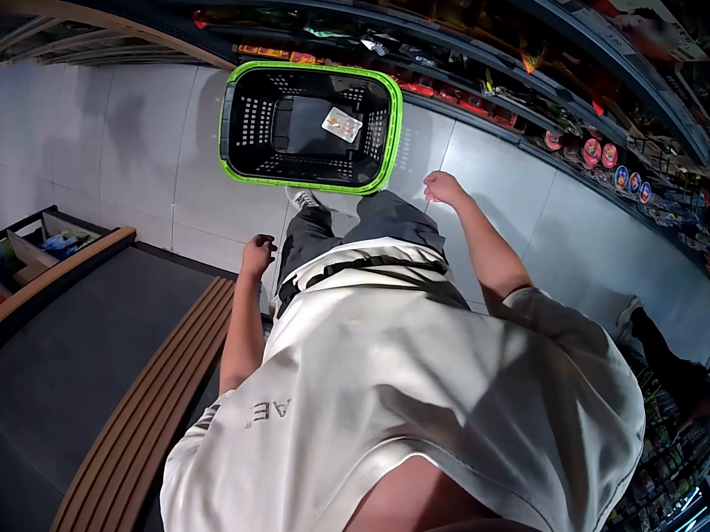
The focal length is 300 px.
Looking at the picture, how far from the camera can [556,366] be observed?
0.595 feet

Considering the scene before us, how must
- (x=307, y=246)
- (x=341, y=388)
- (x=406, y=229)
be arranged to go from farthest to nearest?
(x=307, y=246), (x=406, y=229), (x=341, y=388)

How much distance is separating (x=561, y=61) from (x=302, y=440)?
0.698 metres

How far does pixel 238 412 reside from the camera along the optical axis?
21.8 cm

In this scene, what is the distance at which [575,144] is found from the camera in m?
0.825

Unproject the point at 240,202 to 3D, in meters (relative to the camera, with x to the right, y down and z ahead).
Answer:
(-0.527, -0.283, 1.292)

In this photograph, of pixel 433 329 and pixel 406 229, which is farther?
pixel 406 229

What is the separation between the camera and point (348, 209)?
4.221 ft

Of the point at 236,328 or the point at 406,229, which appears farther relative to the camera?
the point at 406,229

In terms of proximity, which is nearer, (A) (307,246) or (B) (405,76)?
(A) (307,246)

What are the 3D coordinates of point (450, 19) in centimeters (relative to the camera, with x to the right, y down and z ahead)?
(16.5, -41.7, 36.8)

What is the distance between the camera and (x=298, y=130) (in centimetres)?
111.6

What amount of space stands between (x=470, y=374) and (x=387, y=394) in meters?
0.064

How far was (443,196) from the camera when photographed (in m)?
0.580

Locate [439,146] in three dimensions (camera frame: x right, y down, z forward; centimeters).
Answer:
(36.1, -50.8, 118.3)

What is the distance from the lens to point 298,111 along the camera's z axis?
3.537 feet

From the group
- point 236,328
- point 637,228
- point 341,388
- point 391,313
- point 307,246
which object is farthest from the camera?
point 637,228

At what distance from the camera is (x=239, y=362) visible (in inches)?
15.35

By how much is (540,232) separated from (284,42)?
1.444m

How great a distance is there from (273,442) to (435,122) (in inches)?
49.54

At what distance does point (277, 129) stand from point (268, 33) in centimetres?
45.5

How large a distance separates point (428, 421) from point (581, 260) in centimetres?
172.7

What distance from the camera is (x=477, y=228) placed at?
48.7 cm
